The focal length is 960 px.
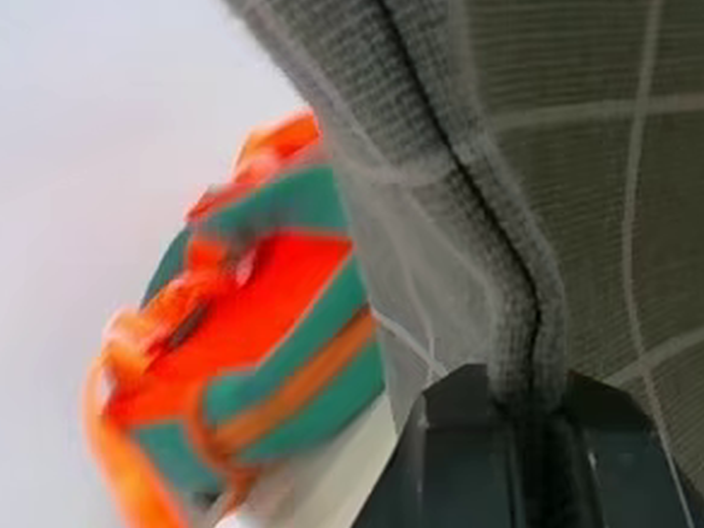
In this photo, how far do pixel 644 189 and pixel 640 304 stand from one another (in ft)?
0.051

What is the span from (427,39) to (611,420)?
0.033 meters

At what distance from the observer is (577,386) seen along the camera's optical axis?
0.269 feet

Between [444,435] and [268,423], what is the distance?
40.2 centimetres

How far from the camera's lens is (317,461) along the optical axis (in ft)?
1.538

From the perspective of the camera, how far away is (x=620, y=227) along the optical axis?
0.105m

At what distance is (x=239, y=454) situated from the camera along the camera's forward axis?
19.11 inches

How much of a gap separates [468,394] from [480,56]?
1.08 inches

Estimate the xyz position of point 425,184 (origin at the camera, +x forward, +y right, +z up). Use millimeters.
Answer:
(78, 6, 6)

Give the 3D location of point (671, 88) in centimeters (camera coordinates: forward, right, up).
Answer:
(10.7, 3.6, 2.0)

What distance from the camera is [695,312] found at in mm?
126

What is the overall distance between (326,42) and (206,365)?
43.9 centimetres

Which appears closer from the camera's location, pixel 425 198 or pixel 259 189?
pixel 425 198

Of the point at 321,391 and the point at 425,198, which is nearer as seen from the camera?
the point at 425,198

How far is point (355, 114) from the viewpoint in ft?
0.254

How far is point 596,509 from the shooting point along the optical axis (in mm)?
66

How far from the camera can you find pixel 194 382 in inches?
19.41

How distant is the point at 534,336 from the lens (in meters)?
0.081

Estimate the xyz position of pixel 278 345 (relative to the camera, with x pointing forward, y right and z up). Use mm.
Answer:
(451, -34, -39)
